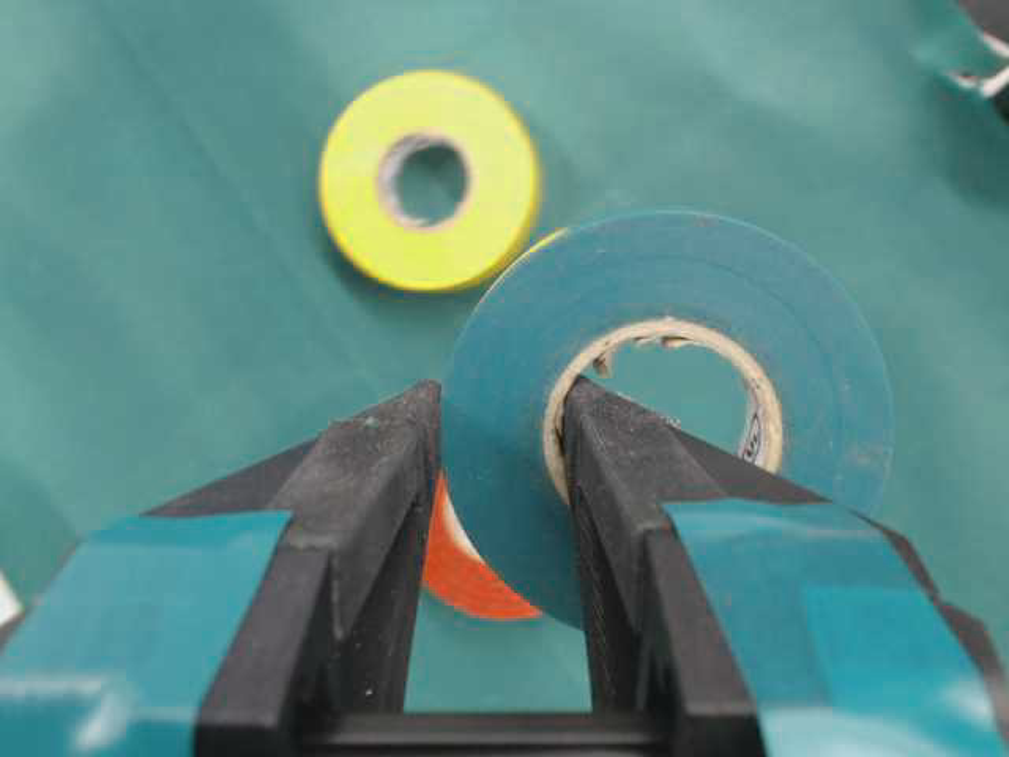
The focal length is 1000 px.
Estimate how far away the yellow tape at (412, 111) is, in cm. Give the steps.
Actual span ≈ 7.6 cm
Edges: (429, 71), (429, 290)
Span in the image = 290 - 71 = 219 px
Depth = focal length × actual span / span in the image = 1000 × 7.6 / 219 = 34.7 cm
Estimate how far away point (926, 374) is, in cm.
33.3
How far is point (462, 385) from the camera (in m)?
0.151
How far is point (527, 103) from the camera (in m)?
0.358
